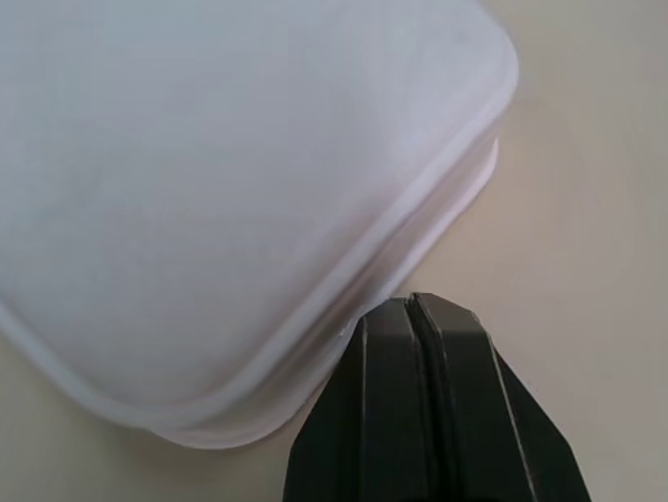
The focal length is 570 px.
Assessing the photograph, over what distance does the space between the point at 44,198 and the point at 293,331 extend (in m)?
0.045

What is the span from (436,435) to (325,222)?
0.037 meters

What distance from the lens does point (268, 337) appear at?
7.8 cm

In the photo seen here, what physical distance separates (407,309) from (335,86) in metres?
0.045

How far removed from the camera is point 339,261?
0.271 feet

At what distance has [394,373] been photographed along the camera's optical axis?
0.066 m

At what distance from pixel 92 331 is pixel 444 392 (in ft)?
0.160

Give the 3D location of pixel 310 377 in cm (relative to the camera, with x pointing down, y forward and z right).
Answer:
(2.0, 8.9, -0.4)

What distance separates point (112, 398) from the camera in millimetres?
78

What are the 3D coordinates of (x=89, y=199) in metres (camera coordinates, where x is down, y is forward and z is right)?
(-0.008, 0.089, -0.037)

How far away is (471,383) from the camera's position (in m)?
0.063

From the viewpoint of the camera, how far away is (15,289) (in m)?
0.084

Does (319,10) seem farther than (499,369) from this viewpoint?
Yes

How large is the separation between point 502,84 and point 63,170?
0.239 feet

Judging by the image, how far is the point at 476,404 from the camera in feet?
0.199

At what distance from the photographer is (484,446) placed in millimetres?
56

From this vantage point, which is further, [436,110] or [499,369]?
[436,110]

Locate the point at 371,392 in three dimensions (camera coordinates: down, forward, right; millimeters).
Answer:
(16, 63, 4)

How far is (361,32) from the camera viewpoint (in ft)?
0.340

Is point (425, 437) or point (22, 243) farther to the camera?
point (22, 243)
